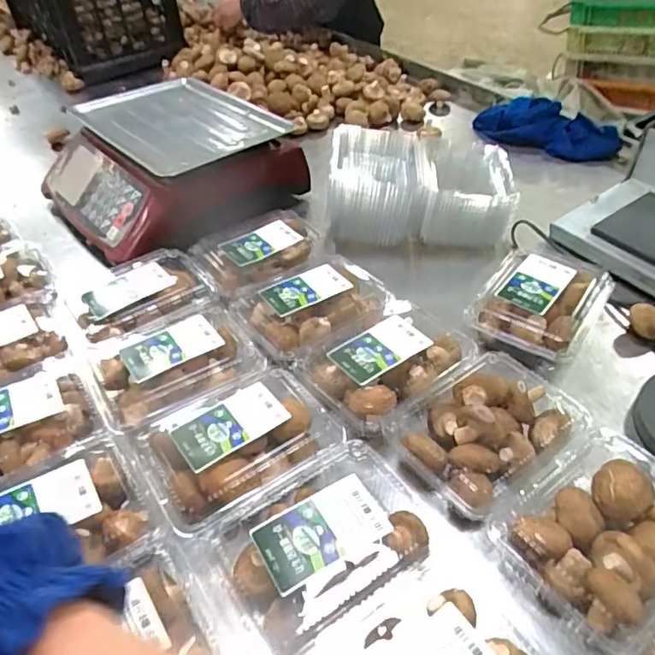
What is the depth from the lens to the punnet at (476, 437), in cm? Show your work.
Opposite edges: (424, 483), (545, 380)
Real size parallel to the image plane ≈ 15.7 cm
Size in the image = sqrt((545 - 424)^2 + (483 - 380)^2) = 159 px
Focal length ≈ 550 px
Distance from the camera = focal length * real size / size in the image = 550 * 15.7 / 159 = 54.3 cm
